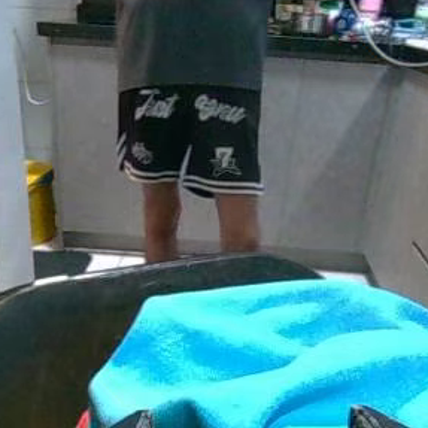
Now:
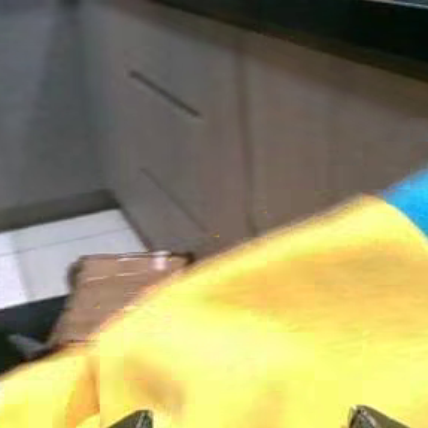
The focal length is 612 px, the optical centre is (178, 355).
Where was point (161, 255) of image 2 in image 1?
hidden
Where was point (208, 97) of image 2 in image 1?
out of view
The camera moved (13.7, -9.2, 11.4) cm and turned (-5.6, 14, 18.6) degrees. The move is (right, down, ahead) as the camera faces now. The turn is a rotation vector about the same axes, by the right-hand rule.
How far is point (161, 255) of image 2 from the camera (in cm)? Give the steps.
In image 1: hidden, so can't triangulate
Depth ≈ 114.2 cm
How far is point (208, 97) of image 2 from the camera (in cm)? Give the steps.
In image 1: out of view, so can't triangulate
Depth ≈ 94.4 cm
